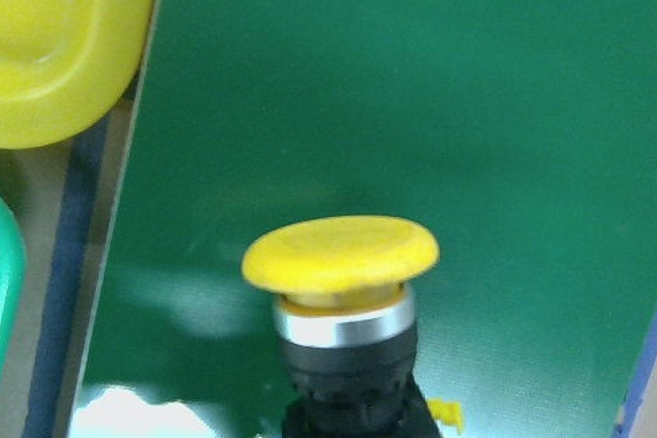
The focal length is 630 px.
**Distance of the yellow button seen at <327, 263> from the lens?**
around 4.8 inches

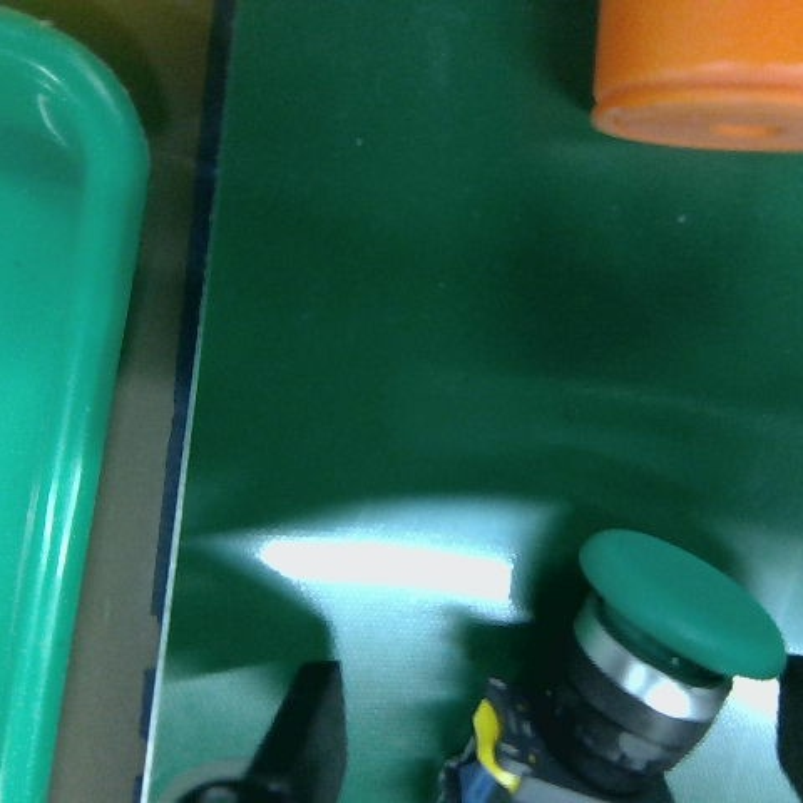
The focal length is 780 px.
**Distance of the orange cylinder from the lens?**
around 3.8 inches

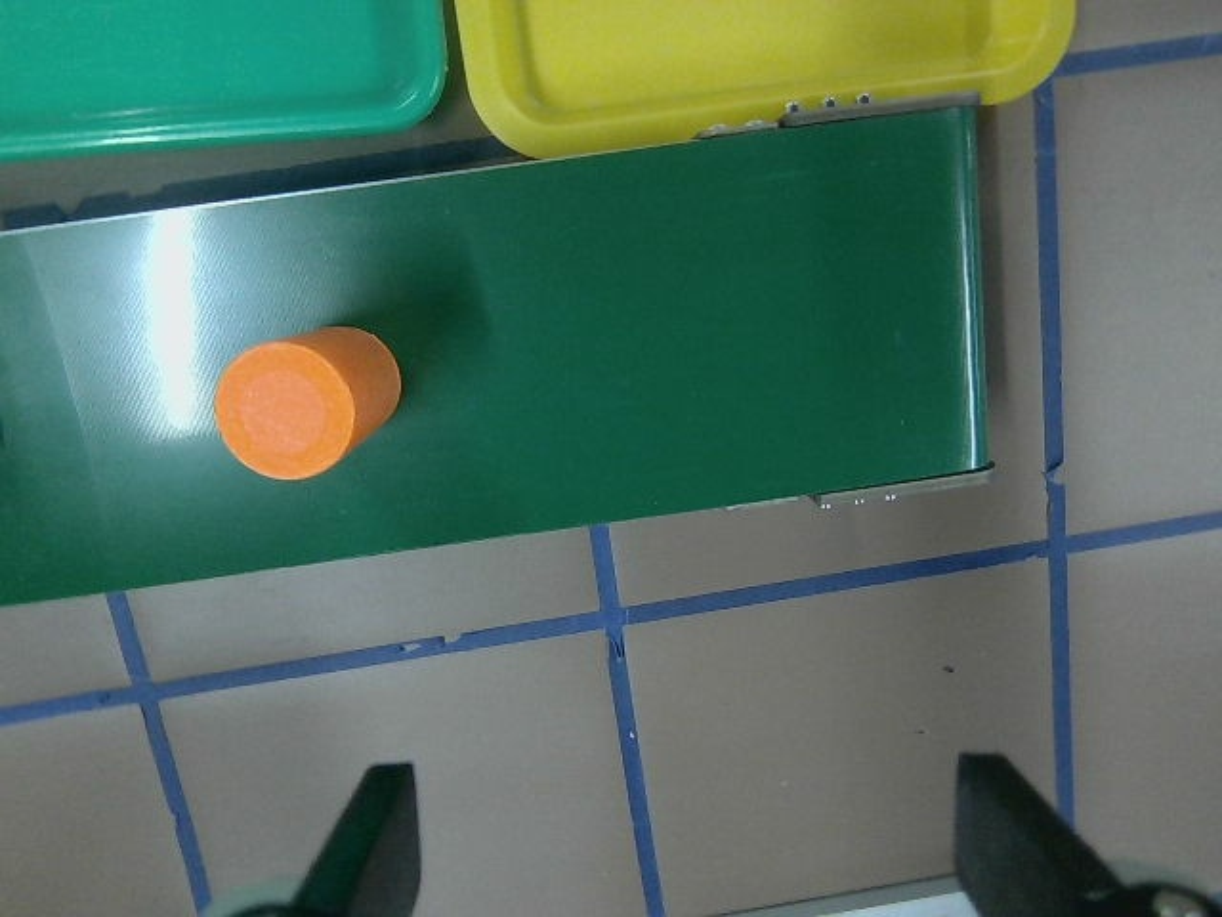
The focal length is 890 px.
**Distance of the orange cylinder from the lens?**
around 11.2 inches

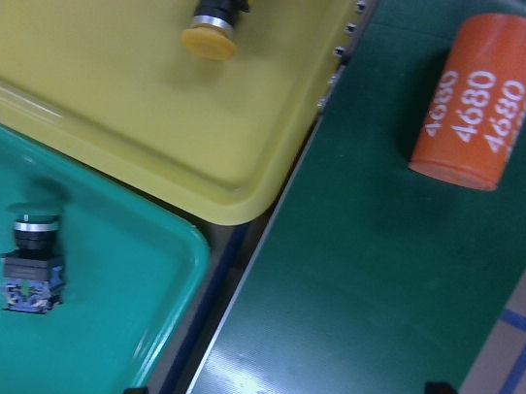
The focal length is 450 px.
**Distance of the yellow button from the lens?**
around 12.0 inches

